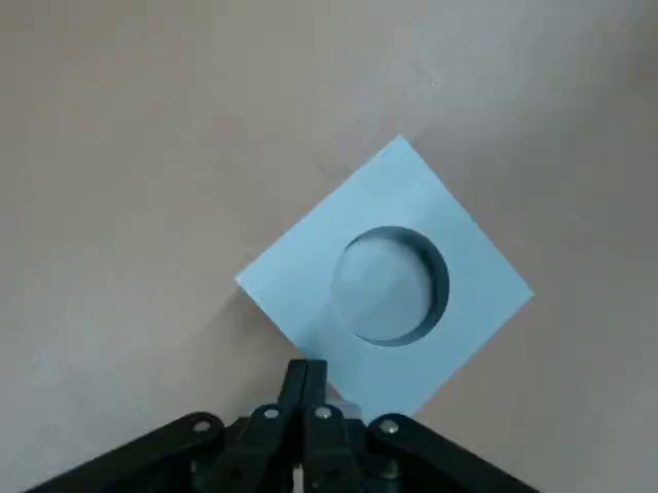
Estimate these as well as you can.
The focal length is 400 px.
The photo places the surface at 403,447 at a depth of 9.4 cm.
The photo places the surface at 579,26 at a depth of 26.6 cm.
Of the surface at 350,203 and the surface at 176,364, the one in front from the camera's view is the surface at 350,203.
Looking through the camera, the surface at 393,120 is about 24.9 cm away.
